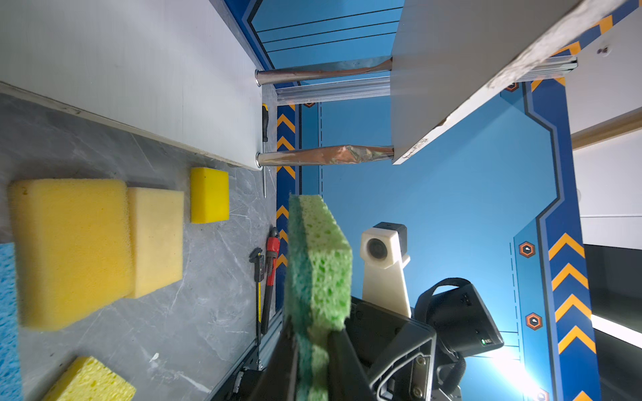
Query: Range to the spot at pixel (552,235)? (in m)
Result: About 0.680 m from the camera.
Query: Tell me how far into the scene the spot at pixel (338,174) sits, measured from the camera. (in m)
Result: Around 0.815 m.
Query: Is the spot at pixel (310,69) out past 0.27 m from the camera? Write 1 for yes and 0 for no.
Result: 1
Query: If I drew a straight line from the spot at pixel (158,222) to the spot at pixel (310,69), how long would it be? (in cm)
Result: Roughly 36.1 cm.
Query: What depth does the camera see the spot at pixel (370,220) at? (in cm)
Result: The spot at pixel (370,220) sits about 78.1 cm away.
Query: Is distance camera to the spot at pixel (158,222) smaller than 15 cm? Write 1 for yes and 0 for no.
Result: 0
